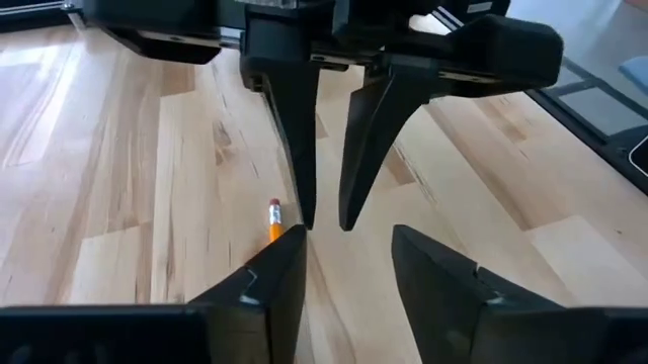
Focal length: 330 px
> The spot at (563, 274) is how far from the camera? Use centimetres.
Roughly 18.7 centimetres
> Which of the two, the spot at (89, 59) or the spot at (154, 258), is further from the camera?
The spot at (89, 59)
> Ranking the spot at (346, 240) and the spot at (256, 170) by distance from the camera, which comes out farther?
The spot at (256, 170)
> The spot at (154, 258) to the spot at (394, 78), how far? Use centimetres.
Roughly 17.4 centimetres
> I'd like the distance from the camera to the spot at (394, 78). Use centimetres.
Roughly 14.2 centimetres
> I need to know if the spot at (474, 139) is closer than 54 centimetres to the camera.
Yes
